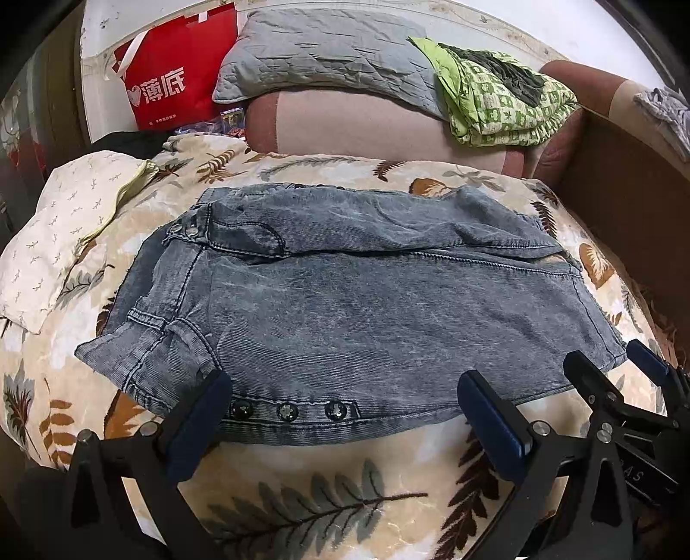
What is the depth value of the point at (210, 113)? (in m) 0.504 metres
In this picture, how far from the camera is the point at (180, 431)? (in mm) 64 millimetres
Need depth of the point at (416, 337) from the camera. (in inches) 8.6 inches
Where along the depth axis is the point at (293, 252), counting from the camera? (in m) 0.271 metres
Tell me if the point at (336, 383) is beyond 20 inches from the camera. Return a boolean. False
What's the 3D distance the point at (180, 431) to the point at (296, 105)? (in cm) 68.4 centimetres
